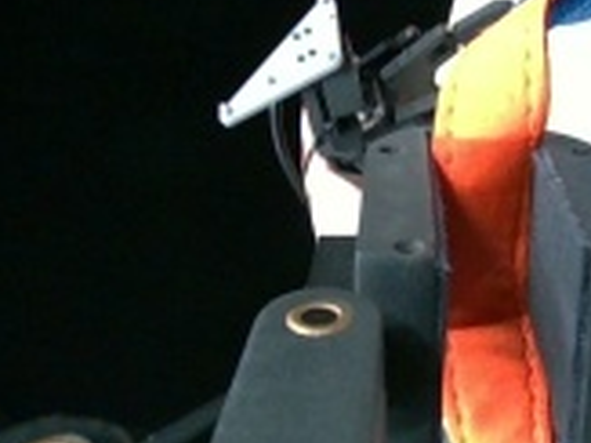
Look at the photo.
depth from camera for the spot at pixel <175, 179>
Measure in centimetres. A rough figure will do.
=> ~133 centimetres
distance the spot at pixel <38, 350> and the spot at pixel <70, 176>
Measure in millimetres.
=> ~294 millimetres
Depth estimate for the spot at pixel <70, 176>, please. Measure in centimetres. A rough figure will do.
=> ~128 centimetres
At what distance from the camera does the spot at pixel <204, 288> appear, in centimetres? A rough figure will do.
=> ~141 centimetres
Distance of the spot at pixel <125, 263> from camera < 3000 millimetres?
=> yes
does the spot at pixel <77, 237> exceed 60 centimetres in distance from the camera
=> yes
